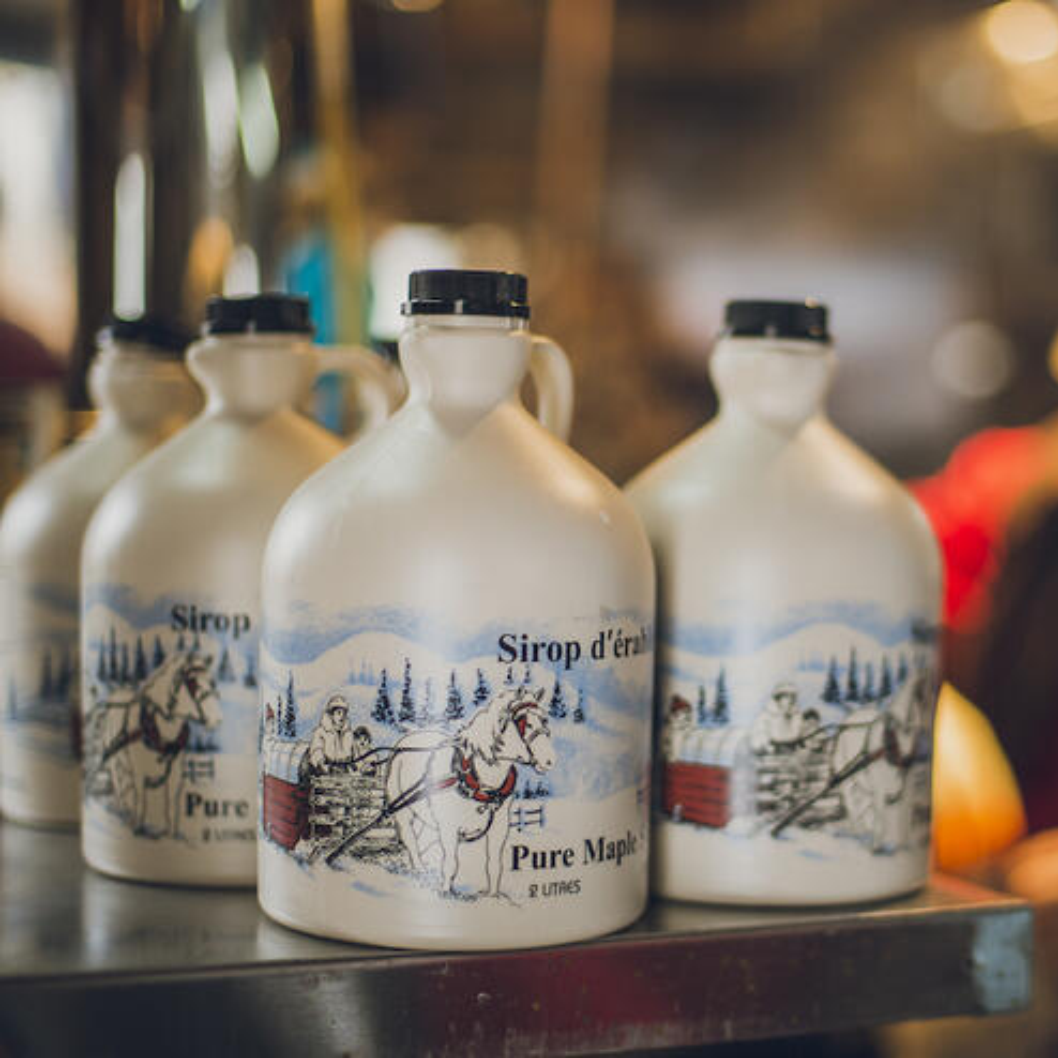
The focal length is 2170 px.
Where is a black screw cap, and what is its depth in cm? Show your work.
Pixel: (467, 294)
Edge pixels: (407, 292), (527, 294)
Size in the image = √((527 - 407)² + (294 - 292)²) = 120 px
True size ≈ 4.8 cm
Distance from the camera = focal length · true size / size in the image = 2170 · 4.8 / 120 = 86.8 cm
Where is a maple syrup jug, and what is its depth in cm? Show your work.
Pixel: (459, 662)
Edge pixels: (446, 945), (478, 277)
Size in the image = √((478 - 446)² + (945 - 277)²) = 669 px
True size ≈ 26.4 cm
Distance from the camera = focal length · true size / size in the image = 2170 · 26.4 / 669 = 85.6 cm
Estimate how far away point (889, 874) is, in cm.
91.3
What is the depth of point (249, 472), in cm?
91.6
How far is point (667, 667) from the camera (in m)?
0.903
